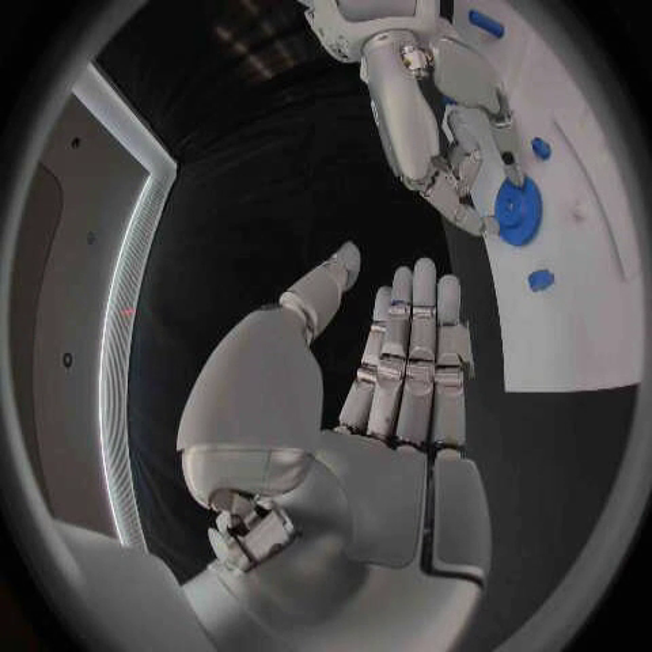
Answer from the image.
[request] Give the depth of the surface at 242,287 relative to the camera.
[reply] The surface at 242,287 sits about 70.4 cm away.
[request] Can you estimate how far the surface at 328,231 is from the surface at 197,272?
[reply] Looks like 66.2 cm.
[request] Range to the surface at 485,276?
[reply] 21.1 cm or so.
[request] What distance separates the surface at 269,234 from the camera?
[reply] Its depth is about 73.0 cm.
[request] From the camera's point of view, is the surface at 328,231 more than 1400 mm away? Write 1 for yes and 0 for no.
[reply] 0
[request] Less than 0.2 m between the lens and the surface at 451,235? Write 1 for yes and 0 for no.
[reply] 0
